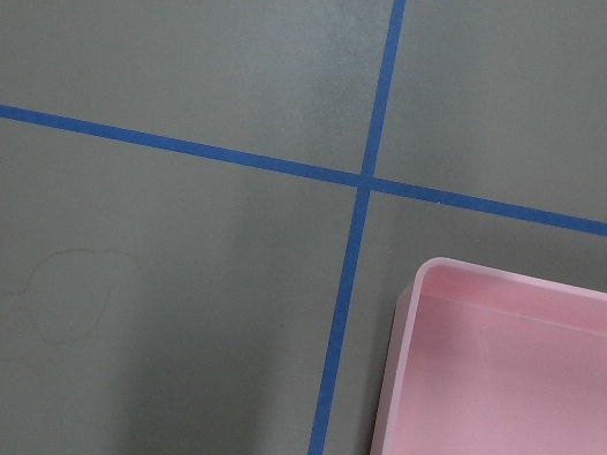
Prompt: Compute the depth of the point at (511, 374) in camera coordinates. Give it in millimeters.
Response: approximately 381 mm

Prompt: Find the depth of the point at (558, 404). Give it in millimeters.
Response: approximately 378 mm

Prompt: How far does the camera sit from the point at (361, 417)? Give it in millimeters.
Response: approximately 377 mm

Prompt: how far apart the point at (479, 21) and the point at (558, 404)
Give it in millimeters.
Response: approximately 300 mm

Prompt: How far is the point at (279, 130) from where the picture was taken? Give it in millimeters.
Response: approximately 415 mm

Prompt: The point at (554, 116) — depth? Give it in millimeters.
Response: approximately 419 mm

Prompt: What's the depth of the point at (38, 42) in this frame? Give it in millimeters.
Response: approximately 428 mm

